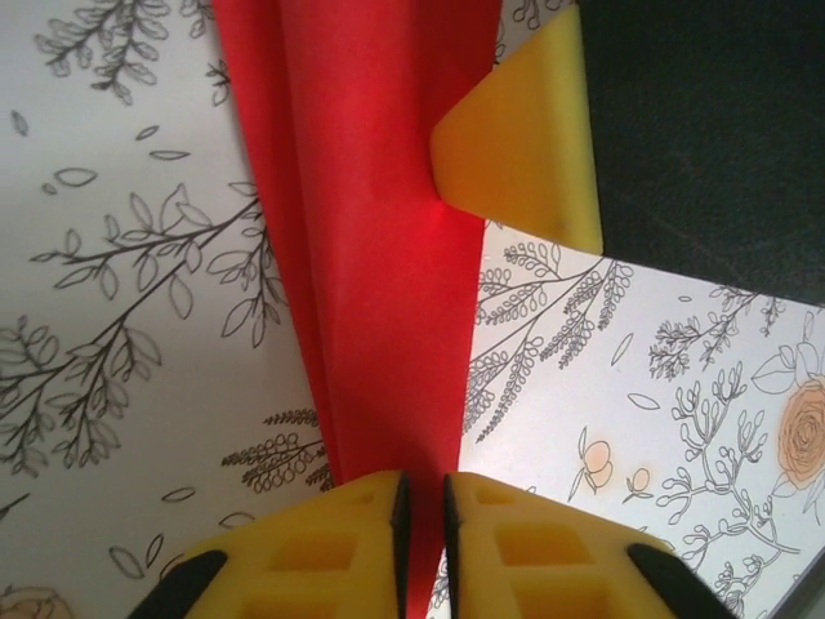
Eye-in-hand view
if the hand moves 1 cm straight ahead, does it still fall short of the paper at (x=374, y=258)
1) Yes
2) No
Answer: 1
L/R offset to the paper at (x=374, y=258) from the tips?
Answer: 1.0 cm to the left
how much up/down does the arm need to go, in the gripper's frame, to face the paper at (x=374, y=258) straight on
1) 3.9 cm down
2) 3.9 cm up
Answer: 2
